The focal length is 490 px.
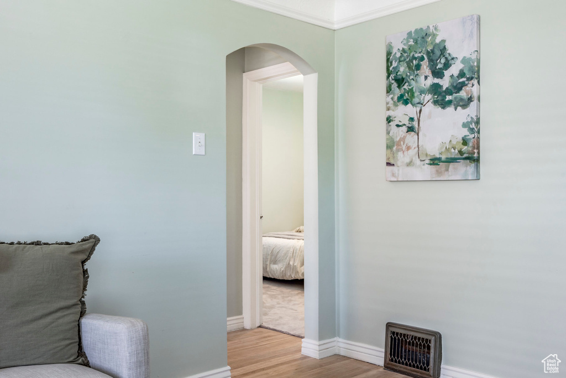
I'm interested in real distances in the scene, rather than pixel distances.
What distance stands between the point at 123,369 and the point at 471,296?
75.0 inches

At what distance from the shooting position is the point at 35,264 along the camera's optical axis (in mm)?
1717

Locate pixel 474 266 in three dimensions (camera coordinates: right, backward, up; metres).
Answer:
(1.06, -2.69, -0.43)

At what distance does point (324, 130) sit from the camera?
10.8ft

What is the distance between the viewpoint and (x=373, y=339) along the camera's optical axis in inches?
123

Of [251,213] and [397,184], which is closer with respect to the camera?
[397,184]

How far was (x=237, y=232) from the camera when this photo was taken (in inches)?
154

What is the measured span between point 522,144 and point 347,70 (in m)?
1.24

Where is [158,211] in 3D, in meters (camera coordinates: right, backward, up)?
(-0.63, -2.47, -0.11)

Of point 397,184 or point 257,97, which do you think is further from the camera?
point 257,97

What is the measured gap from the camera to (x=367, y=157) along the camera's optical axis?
125 inches

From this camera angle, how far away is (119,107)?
2.33m

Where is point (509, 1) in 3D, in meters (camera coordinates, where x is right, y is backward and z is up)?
(1.20, -2.57, 0.99)

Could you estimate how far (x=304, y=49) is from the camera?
10.4 ft

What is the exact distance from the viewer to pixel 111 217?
2.30 metres

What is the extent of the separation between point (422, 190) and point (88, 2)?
2049 millimetres

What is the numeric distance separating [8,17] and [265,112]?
5.03 m

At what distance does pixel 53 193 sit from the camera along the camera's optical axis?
2.12 meters

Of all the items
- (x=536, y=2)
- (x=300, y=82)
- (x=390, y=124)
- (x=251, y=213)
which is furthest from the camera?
(x=300, y=82)

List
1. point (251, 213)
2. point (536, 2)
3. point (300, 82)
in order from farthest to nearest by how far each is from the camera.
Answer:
point (300, 82)
point (251, 213)
point (536, 2)

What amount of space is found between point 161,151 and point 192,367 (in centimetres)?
115

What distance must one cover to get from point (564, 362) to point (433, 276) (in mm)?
765

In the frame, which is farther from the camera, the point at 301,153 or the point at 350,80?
the point at 301,153
